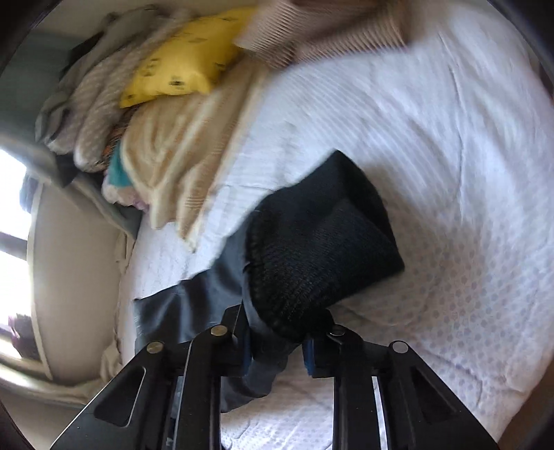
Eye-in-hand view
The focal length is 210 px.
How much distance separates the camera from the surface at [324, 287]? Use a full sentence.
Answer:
Relative to the camera, the surface at [324, 287] sits at a depth of 8.8 centimeters.
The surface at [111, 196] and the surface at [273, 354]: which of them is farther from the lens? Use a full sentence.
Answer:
For the surface at [111, 196] versus the surface at [273, 354], the deeper object is the surface at [111, 196].
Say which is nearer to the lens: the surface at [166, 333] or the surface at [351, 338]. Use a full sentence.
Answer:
The nearer to the camera, of the surface at [166, 333] and the surface at [351, 338], is the surface at [351, 338].
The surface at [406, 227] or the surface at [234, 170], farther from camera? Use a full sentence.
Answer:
Ranking the surface at [406, 227] and the surface at [234, 170] by depth, the farther comes out as the surface at [234, 170].
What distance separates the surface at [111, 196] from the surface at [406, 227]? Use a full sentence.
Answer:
Between the surface at [111, 196] and the surface at [406, 227], the distance is 62.0 centimeters.
